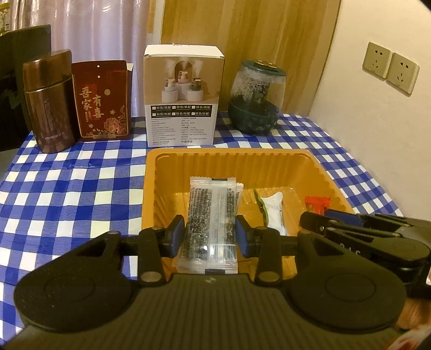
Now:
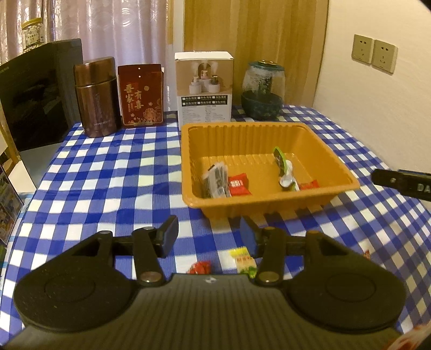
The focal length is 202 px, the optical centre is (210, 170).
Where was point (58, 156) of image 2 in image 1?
[7, 178]
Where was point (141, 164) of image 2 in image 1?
[96, 202]
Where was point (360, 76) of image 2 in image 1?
[371, 91]
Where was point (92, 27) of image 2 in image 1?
[69, 11]
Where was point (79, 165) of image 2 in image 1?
[27, 195]
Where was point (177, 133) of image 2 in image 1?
[144, 152]
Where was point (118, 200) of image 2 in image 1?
hidden
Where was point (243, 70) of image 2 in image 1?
[234, 70]
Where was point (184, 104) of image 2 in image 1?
[154, 115]
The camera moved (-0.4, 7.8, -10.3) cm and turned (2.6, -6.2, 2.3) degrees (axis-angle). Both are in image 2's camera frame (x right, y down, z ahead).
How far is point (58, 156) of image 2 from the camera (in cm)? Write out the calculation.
Same point in image 1: (7, 178)
Lens distortion: too large to triangulate
Depth: about 38.3 cm
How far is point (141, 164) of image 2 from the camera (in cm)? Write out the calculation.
Same point in image 1: (96, 202)
Lens distortion: too large to triangulate
Depth: about 38.2 cm
